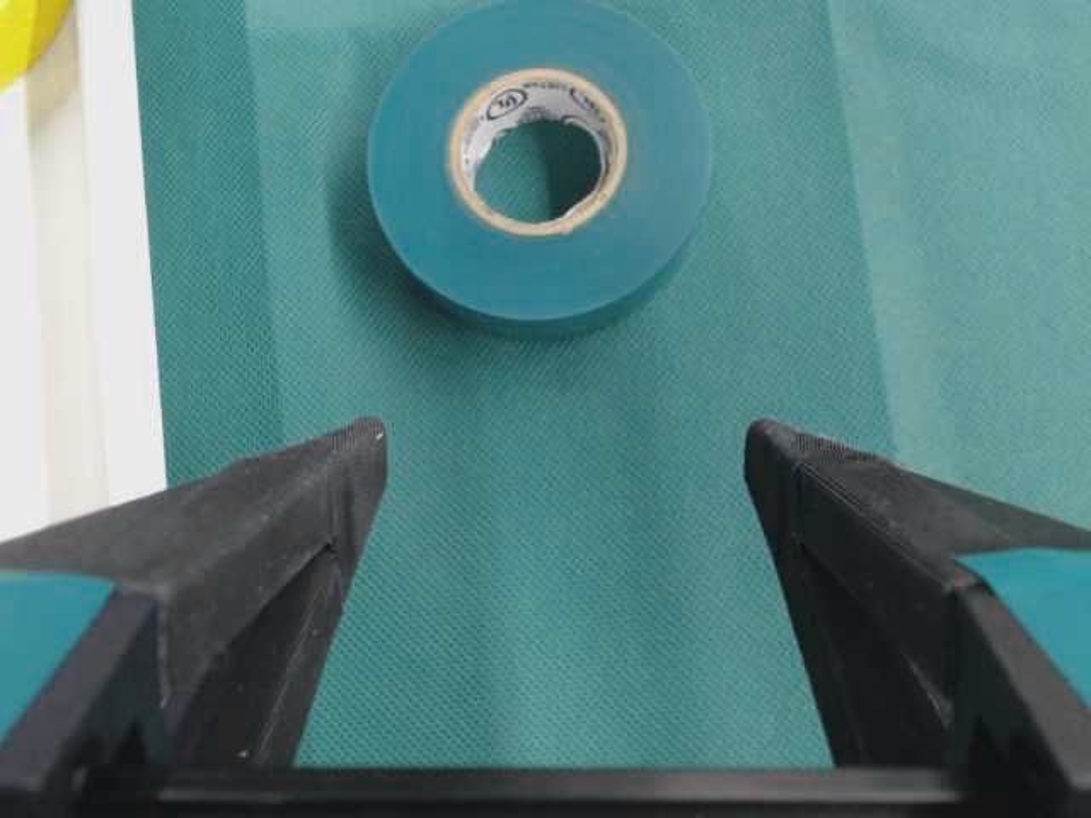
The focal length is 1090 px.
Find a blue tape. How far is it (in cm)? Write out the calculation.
Pixel: (570, 282)
Edges: (369, 167), (710, 167)
Apparent size = 710 − 369 = 341 px
Real size ≈ 7.1 cm
Depth = focal length × real size / apparent size = 1090 × 7.1 / 341 = 22.7 cm
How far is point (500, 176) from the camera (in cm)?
24.5
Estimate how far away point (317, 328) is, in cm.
24.0
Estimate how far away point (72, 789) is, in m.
0.084
